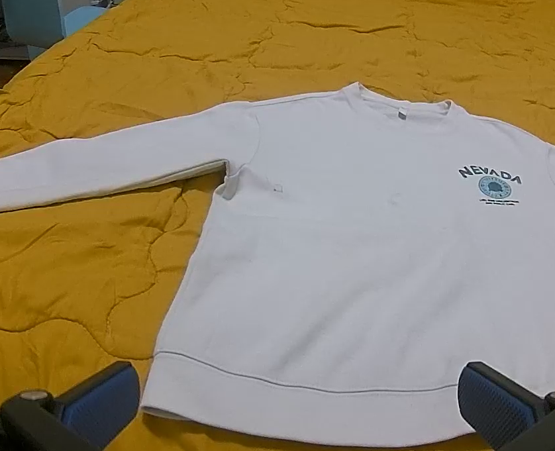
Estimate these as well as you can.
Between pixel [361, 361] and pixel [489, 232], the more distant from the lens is pixel [489, 232].
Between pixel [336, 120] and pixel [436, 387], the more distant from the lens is pixel [336, 120].
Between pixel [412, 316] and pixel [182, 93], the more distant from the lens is pixel [182, 93].
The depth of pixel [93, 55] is 81.8 centimetres.
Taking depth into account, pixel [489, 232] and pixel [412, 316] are 17.2 centimetres apart.
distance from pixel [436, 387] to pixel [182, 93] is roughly 56.1 centimetres
